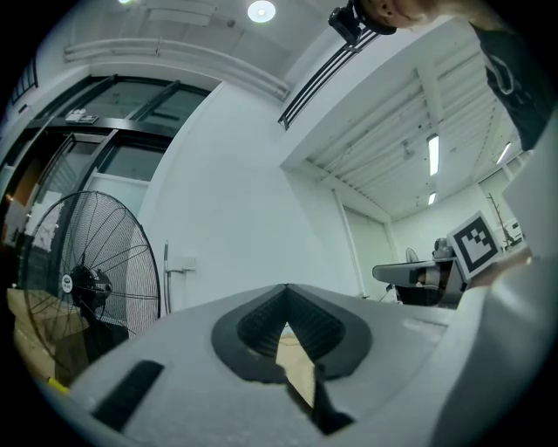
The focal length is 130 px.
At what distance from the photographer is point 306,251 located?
125.1 centimetres

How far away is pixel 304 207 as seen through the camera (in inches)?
58.69

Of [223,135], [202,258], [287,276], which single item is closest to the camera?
[202,258]

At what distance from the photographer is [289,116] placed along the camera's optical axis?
1.83 m

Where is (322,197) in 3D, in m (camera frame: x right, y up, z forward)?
(0.584, 0.345, 1.816)

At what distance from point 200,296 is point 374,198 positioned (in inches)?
152.70

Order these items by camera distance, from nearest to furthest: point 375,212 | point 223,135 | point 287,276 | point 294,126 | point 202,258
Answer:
1. point 202,258
2. point 287,276
3. point 223,135
4. point 294,126
5. point 375,212

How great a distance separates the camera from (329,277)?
1297 mm

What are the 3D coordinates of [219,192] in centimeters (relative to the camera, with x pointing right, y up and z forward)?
(-48.1, 22.8, 95.4)

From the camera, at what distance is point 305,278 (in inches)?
43.82

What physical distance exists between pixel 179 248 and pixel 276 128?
2157 millimetres

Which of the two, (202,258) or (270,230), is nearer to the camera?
(202,258)

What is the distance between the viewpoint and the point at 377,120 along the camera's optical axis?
1165 mm

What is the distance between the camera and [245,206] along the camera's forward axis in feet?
3.43

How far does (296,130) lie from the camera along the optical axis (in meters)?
1.32

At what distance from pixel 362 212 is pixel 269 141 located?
8.777 feet

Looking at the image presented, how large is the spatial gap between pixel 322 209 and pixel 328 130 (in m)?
0.95

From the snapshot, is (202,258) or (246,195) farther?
(246,195)

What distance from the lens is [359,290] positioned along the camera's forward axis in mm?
1530

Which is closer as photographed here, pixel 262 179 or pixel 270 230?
pixel 270 230

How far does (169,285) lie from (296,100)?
105.88 inches

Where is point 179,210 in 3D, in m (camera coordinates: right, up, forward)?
(-0.670, 0.072, 0.736)

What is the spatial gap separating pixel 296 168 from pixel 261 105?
166.5 cm
